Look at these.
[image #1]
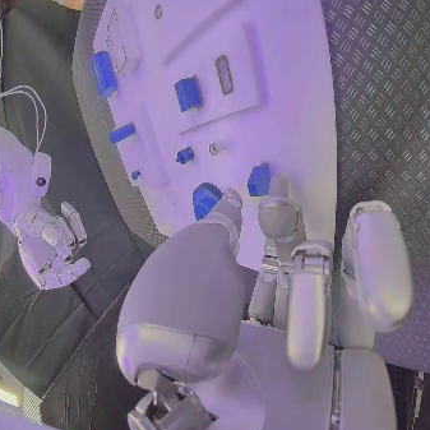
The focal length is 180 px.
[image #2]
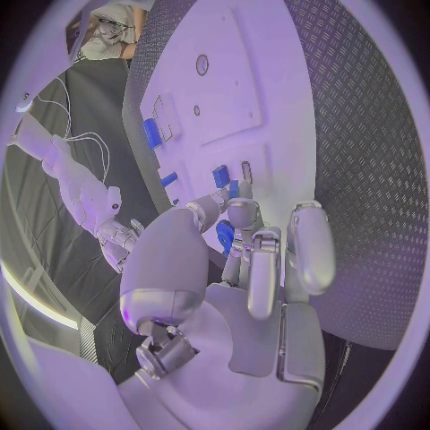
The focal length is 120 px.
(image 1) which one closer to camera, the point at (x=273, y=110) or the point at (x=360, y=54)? The point at (x=360, y=54) is closest.
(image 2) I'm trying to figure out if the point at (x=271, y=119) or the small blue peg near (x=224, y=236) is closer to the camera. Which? That's the point at (x=271, y=119).
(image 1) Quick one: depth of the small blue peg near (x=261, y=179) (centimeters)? I'd say 13.3 cm.
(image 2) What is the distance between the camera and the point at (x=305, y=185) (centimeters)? It's 10.5 cm away.
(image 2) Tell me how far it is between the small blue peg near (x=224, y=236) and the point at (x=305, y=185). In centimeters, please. Straight line: 16.2 cm.
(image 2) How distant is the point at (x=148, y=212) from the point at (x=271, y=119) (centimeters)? It comes to 124.1 cm.
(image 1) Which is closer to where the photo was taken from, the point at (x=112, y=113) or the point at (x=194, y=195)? I'd say the point at (x=194, y=195).
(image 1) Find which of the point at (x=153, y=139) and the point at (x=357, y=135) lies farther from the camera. The point at (x=153, y=139) lies farther out.
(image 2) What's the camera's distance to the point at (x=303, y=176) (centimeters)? Looks like 10.2 cm.
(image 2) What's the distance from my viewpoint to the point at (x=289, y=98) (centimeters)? Maybe 7.7 cm.
